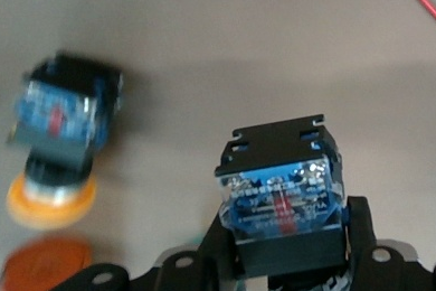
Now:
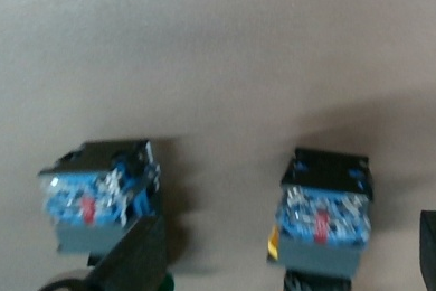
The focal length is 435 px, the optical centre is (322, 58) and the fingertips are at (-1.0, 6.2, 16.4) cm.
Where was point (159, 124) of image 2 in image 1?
out of view
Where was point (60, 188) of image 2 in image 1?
out of view
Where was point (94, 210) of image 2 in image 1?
out of view
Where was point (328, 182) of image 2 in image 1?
[68, 83]
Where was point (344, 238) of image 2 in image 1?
[74, 131]
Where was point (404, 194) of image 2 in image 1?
[150, 107]
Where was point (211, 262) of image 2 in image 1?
out of view
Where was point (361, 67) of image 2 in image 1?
out of view
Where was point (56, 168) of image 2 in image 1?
out of view
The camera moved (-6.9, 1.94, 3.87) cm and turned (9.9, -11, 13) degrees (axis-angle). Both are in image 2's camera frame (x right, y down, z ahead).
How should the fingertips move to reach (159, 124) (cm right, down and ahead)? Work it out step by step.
Match in image 1: out of view, so can't triangulate
Depth ~ 19.1 cm
Right of the camera = (x - centre x) * depth / focal length = (159 - 322) * 19.1 / 435 = -7.2 cm
Down from the camera = (y - centre y) * depth / focal length = (124 - 58) * 19.1 / 435 = 2.9 cm
From the fingertips = (right, down, depth) - fingertips = (-7.2, 2.9, 19.1) - (-1.0, 6.2, 16.4) = (-6.2, -3.3, 2.7) cm
Between the fingers? no
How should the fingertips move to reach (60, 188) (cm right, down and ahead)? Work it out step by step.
Match in image 1: out of view, so can't triangulate
Depth ~ 17.4 cm
Right of the camera ~ -10.6 cm
Down from the camera ~ 5.3 cm
From the fingertips = (right, down, depth) - fingertips = (-10.6, 5.3, 17.4) - (-1.0, 6.2, 16.4) = (-9.6, -0.9, 1.0) cm
Between the fingers? no
